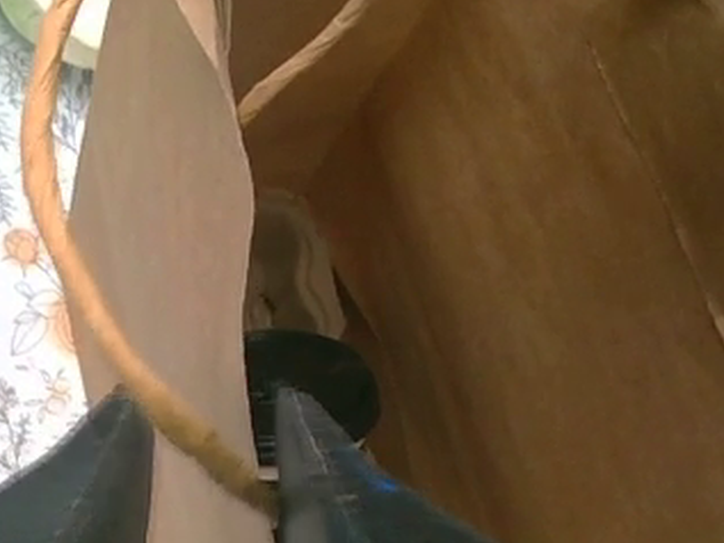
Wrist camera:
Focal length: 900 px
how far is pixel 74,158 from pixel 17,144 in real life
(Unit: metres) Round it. Looks like 0.03 metres.
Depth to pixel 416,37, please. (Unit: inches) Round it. The depth is 13 inches.
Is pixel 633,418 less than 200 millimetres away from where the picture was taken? no
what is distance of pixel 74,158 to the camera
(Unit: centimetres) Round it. Roughly 48 centimetres from the viewpoint.
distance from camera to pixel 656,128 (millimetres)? Its depth is about 269 millimetres.
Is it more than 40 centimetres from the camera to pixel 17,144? yes
